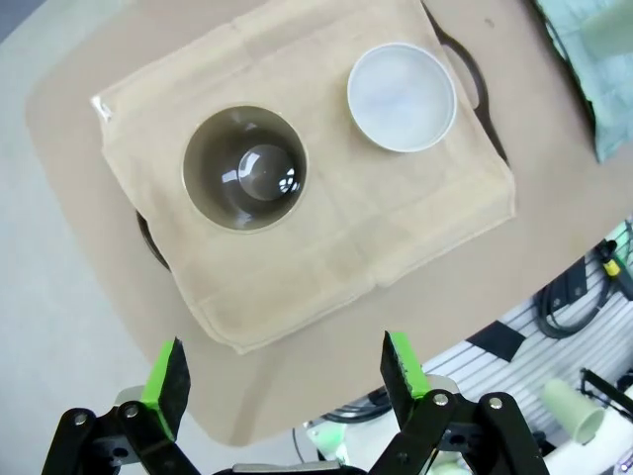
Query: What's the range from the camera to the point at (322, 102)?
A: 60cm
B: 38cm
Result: B: 38cm
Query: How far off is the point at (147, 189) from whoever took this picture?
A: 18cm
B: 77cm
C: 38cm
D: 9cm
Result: C: 38cm
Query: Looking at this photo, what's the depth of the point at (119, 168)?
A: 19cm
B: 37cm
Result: B: 37cm
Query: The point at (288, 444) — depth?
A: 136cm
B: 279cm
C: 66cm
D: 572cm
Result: C: 66cm
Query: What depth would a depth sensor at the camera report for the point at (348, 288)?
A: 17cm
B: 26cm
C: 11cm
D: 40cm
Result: D: 40cm
